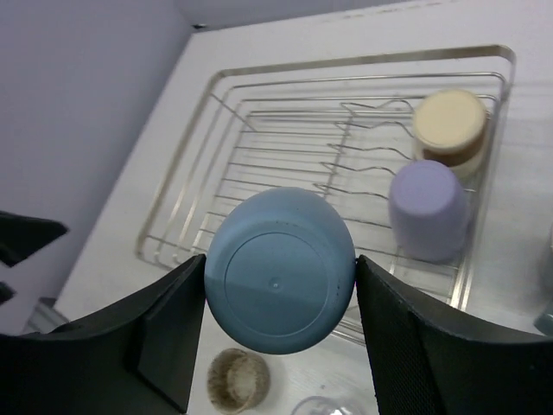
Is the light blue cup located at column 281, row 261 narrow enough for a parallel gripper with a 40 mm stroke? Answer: No
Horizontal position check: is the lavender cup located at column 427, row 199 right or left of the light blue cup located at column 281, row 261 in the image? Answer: right
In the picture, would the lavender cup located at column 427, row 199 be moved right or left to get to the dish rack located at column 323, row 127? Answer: left
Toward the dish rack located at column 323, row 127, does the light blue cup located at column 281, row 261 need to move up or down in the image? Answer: up
